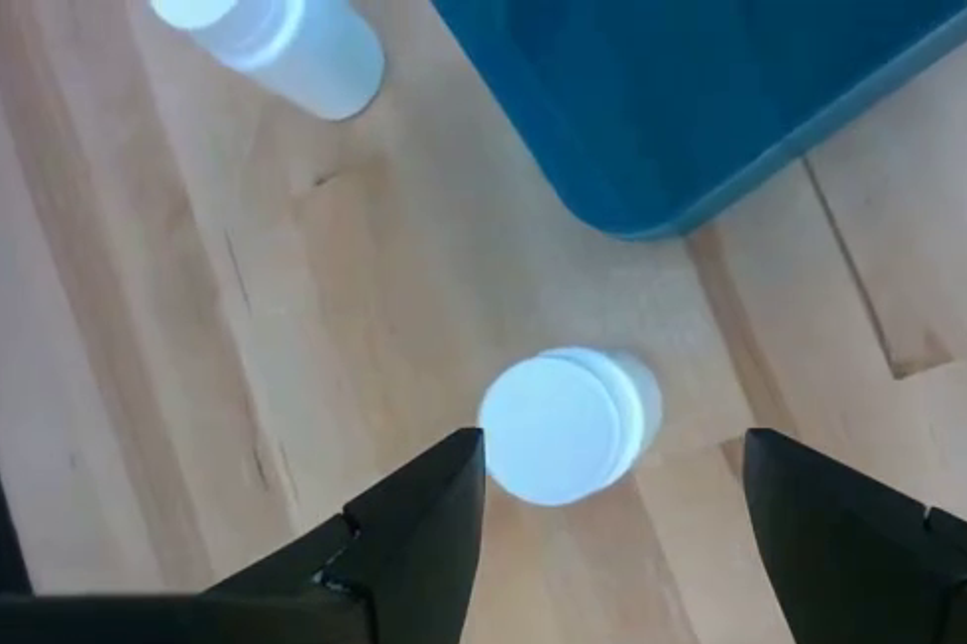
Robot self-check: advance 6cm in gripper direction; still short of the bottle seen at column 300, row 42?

yes

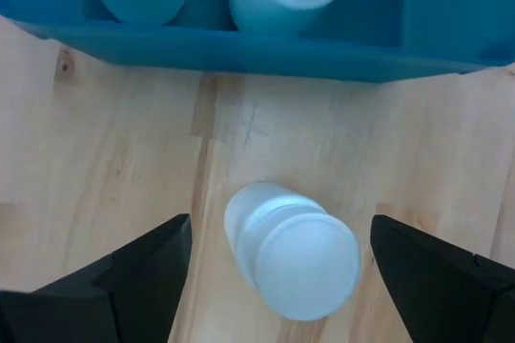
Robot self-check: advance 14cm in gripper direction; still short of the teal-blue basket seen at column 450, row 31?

no

